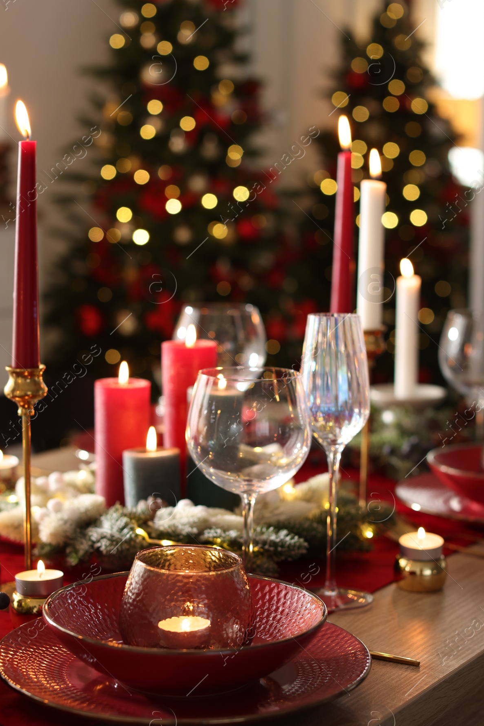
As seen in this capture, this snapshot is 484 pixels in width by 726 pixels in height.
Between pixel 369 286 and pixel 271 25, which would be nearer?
pixel 369 286

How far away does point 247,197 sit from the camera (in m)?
3.42

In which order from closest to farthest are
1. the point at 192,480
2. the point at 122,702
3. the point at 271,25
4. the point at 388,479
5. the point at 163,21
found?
the point at 122,702
the point at 192,480
the point at 388,479
the point at 163,21
the point at 271,25

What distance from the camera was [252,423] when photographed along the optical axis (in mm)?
751

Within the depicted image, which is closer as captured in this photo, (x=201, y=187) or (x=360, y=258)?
(x=360, y=258)

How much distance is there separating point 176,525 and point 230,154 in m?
2.63

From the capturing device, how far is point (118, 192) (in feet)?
10.9

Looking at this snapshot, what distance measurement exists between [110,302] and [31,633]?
277 cm

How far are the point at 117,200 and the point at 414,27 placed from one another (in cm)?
150

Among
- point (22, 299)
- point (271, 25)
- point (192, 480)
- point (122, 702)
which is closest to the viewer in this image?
point (122, 702)

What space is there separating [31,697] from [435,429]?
35.5 inches

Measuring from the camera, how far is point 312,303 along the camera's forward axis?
3673mm

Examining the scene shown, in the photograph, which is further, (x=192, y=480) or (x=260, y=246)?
(x=260, y=246)

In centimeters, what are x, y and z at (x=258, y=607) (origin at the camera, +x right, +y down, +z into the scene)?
(1, 18, 72)

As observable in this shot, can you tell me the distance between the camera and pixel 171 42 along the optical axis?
335 centimetres

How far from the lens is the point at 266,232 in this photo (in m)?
3.59

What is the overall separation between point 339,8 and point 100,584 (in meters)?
4.02

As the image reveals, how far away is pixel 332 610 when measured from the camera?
33.2 inches

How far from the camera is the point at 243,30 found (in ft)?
11.4

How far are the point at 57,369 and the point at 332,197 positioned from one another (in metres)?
1.33

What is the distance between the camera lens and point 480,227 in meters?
3.80

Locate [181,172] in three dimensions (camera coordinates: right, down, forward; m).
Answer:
(-0.21, -0.65, 3.31)

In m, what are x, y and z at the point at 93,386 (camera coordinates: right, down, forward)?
(-0.25, 0.04, 1.61)
